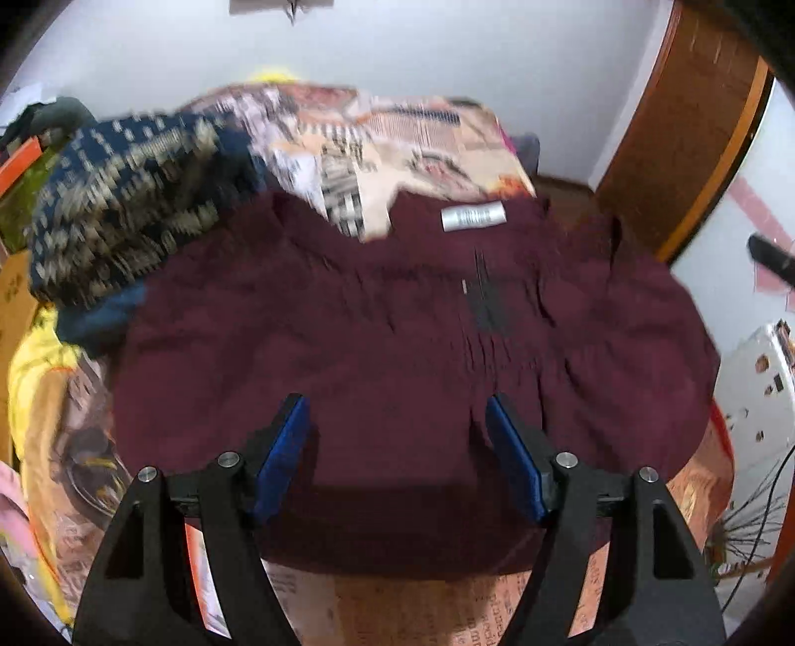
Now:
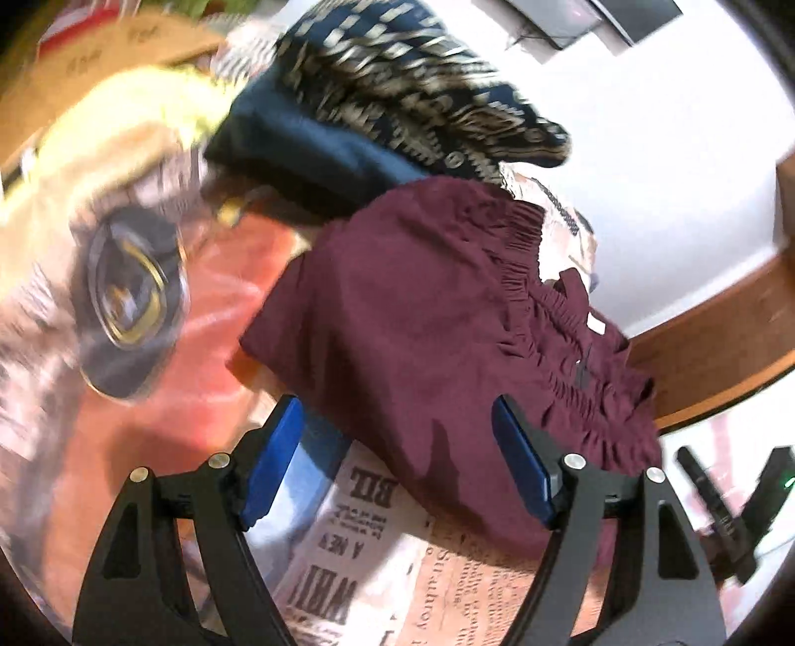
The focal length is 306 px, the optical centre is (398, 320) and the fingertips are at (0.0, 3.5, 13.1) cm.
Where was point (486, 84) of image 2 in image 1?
[108, 192]
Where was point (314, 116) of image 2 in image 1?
[86, 309]
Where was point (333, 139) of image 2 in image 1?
[104, 312]
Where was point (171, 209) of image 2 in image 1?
[93, 415]
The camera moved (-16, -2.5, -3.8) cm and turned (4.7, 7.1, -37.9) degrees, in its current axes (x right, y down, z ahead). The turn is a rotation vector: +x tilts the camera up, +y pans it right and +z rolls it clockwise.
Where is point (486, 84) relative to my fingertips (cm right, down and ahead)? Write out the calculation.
Same point in image 1: (108, 192)
Lens distortion: too large to triangulate
Depth: about 13.9 cm
Right of the camera: about 5.3 cm
Down from the camera: about -14.4 cm
From the fingertips = (right, down, depth) - fingertips = (5.3, -14.4, 13.9) - (0.0, 3.5, 13.1) = (5.3, -17.9, 0.8) cm
Would the fingertips close on that exact spot? no
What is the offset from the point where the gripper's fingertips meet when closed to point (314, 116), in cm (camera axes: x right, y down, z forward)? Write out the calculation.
Same point in image 1: (86, 309)
Lens distortion: too large to triangulate
Depth: about 16.5 cm
Right of the camera: about -5.6 cm
Down from the camera: about -13.6 cm
From the fingertips = (right, down, depth) - fingertips = (-5.6, -13.6, 16.5) - (0.0, 3.5, 13.1) = (-5.6, -17.1, 3.4) cm
Would the fingertips close on that exact spot? no
